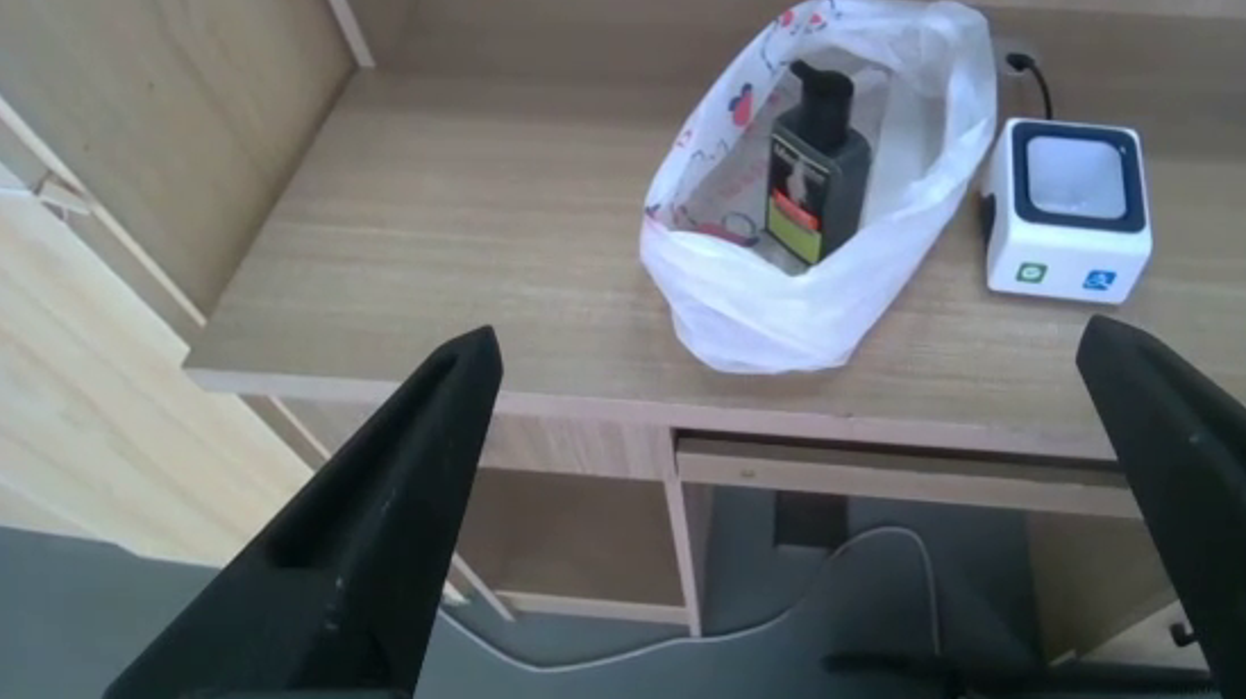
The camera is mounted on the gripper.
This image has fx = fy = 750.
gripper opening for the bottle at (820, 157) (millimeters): 63
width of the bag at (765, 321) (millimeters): 170
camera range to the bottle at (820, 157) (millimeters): 452
